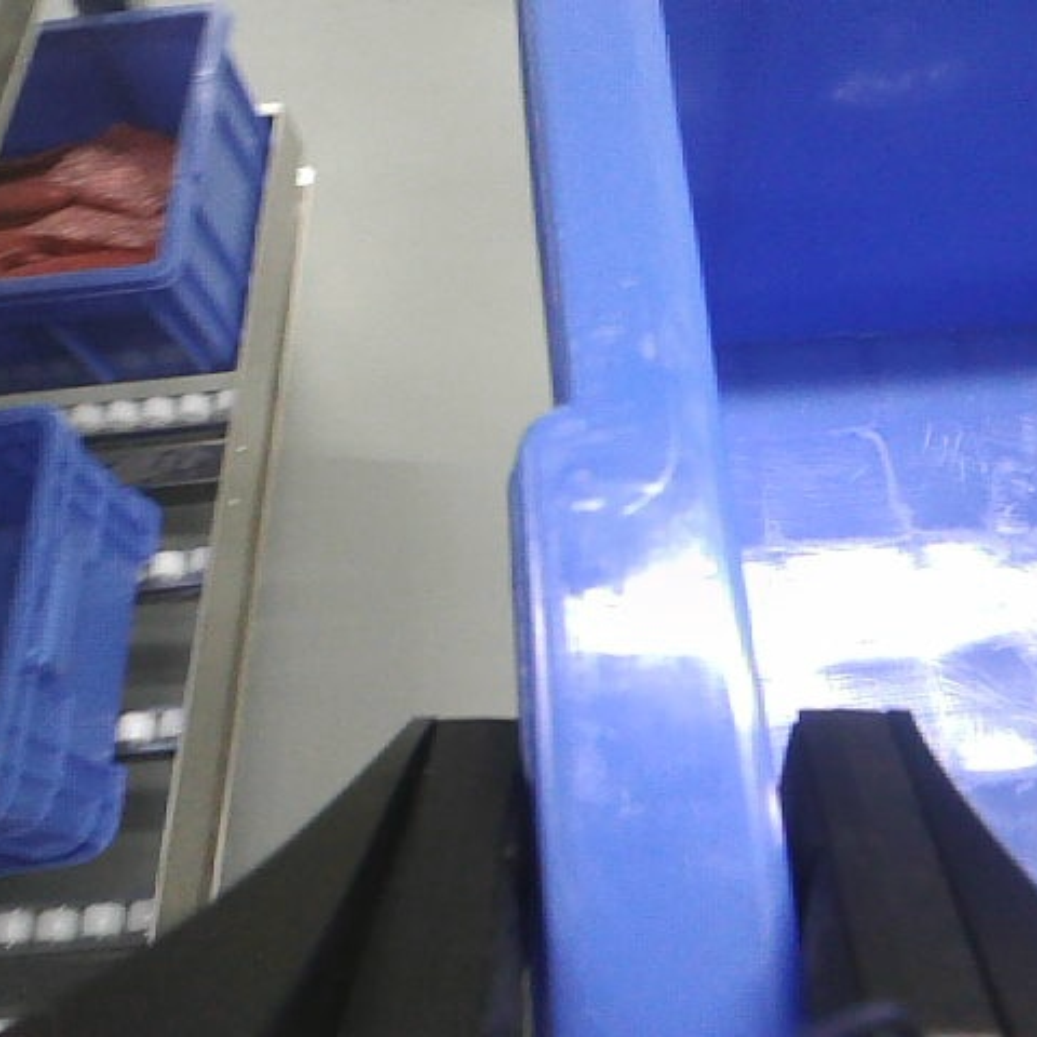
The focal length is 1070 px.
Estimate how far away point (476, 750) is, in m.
0.103
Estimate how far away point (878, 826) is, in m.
0.090
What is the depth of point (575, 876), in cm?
9.3
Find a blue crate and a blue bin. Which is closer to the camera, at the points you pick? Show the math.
Blue crate: at (63, 539), depth: about 86.0 cm
Blue bin: at (951, 312), depth: about 29.9 cm
Comparison: 29.9 < 86.0
Closer to the camera: blue bin
